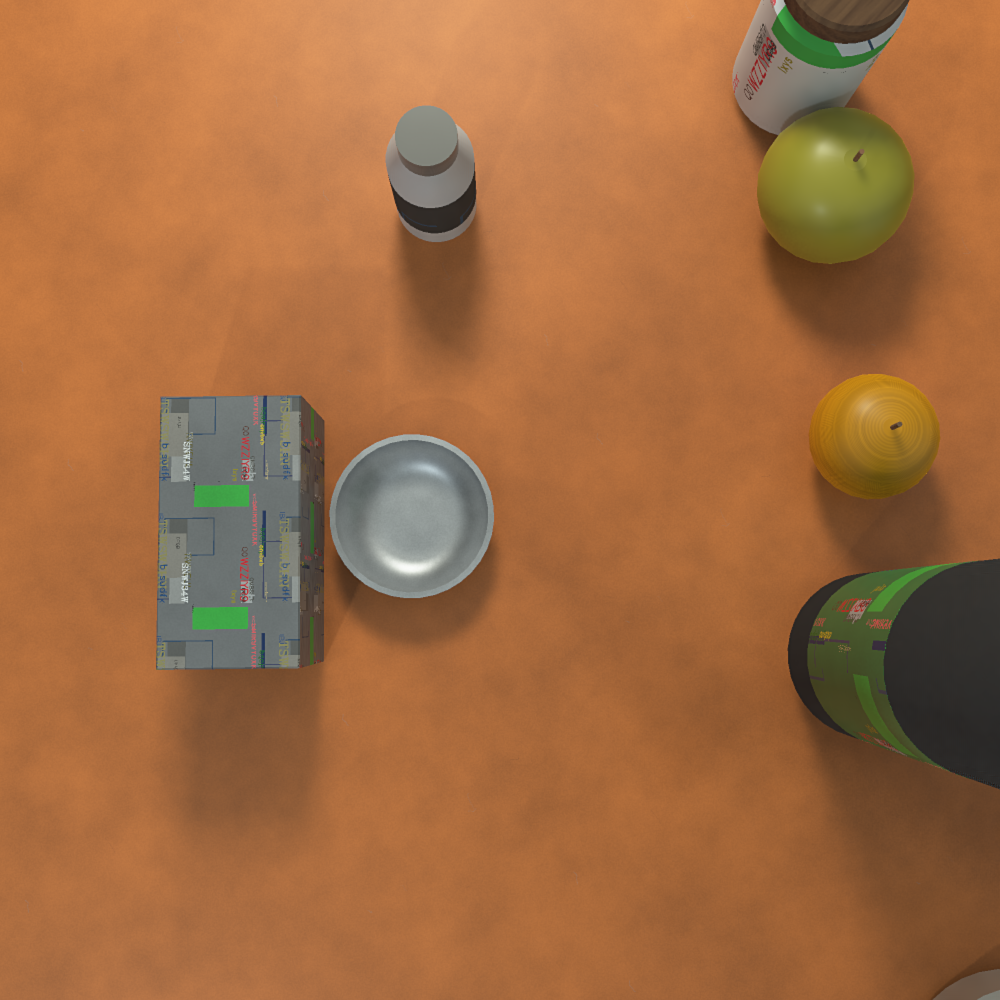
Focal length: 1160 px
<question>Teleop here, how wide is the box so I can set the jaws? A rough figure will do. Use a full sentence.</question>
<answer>A gripper closing on the box needs an opening of about 0.09 metres.</answer>
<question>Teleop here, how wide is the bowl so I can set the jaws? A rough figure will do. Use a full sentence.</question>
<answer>A gripper closing on the bowl needs an opening of about 0.08 metres.</answer>
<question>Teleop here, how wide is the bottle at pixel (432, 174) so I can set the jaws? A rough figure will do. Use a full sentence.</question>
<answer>A gripper closing on the bottle at pixel (432, 174) needs an opening of about 0.04 metres.</answer>
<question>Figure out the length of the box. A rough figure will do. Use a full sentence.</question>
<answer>The real-world length of the box comes to approximately 0.13 metres.</answer>
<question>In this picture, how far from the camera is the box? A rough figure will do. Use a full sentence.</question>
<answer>In this image, the depth of the box is roughly 0.55 metres.</answer>
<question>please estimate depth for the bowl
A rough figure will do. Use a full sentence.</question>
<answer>The photo places the bowl at a depth of 0.62 metres.</answer>
